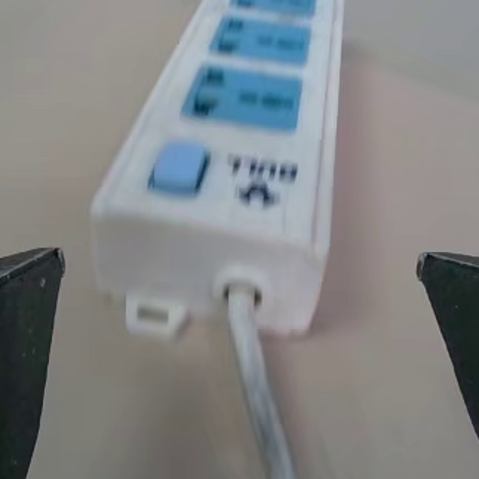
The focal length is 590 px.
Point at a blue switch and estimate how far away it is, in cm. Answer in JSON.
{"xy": [181, 162], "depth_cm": 15.7}
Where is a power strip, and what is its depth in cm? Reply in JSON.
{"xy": [211, 203], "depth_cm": 14.9}
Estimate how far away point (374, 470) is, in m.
0.140
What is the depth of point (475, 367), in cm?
8.6
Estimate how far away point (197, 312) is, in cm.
16.6
